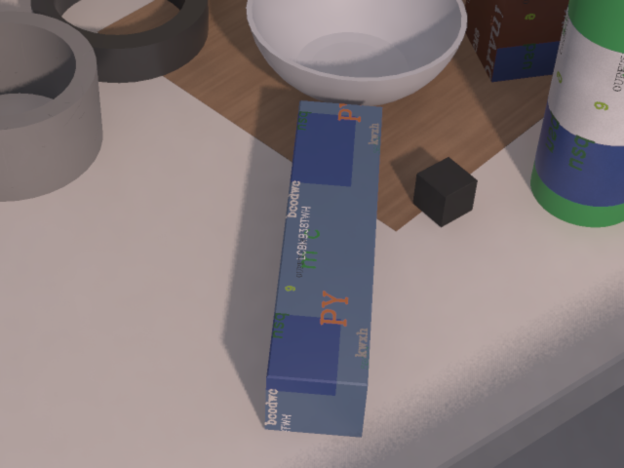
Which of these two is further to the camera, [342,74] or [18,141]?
[342,74]

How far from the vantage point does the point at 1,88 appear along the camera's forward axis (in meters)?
0.736

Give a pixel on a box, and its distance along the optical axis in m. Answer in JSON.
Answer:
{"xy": [326, 274], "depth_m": 0.603}

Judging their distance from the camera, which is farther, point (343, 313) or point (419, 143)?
point (419, 143)

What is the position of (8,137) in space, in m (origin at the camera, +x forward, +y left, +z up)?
(0.651, 0.148, 0.047)

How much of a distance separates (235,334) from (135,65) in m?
0.194

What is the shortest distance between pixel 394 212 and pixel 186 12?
177 mm

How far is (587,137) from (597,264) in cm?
6.6

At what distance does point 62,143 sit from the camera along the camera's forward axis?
0.672 meters

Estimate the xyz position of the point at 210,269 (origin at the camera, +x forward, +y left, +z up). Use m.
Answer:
(0.654, 0.050, -0.017)

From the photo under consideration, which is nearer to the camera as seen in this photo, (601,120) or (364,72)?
(601,120)

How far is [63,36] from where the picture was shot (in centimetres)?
70.1

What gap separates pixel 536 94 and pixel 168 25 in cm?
21.2

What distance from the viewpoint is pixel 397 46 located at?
2.546ft

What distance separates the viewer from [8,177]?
26.37 inches

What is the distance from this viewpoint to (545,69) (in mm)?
767

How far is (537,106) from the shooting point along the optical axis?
2.465ft

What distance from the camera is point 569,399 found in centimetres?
61.8

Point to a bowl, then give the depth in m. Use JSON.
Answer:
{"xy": [357, 45], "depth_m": 0.777}
